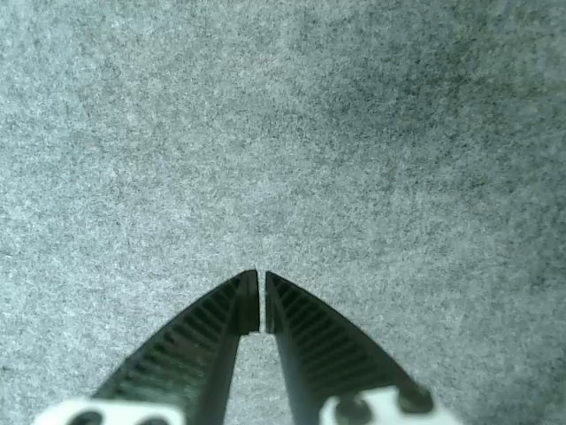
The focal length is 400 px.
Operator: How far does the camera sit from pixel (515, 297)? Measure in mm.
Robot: 217
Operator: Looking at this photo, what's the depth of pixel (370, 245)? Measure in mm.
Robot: 216
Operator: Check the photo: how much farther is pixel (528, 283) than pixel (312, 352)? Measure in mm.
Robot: 124
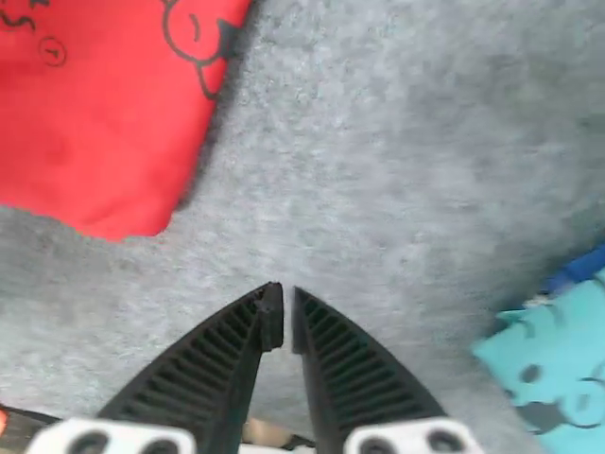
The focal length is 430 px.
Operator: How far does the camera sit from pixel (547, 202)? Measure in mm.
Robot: 217
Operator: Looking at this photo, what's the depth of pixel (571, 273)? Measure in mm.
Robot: 222
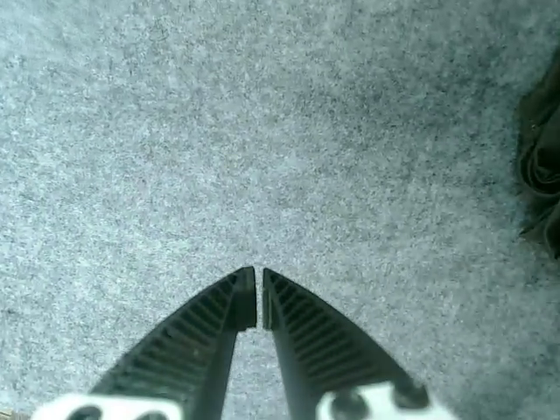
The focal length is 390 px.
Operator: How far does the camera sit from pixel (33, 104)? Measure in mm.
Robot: 225
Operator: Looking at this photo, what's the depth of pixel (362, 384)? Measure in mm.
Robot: 81
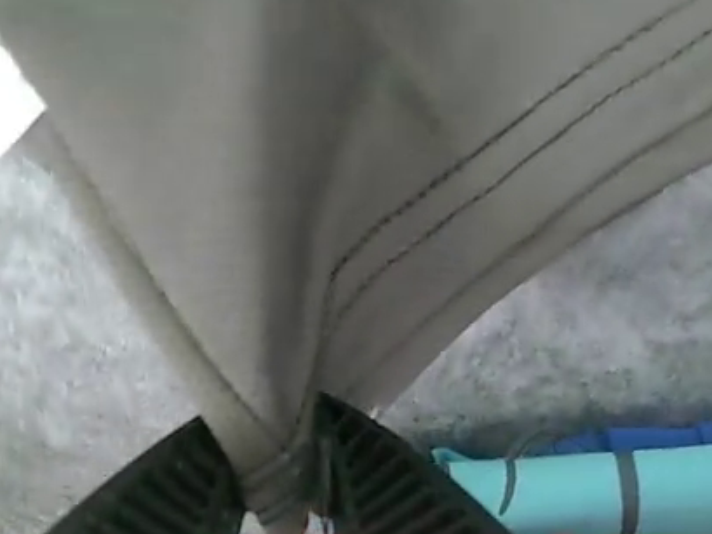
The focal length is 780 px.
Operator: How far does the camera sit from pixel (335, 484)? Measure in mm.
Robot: 110
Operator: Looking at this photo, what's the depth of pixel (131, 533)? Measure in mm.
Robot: 95
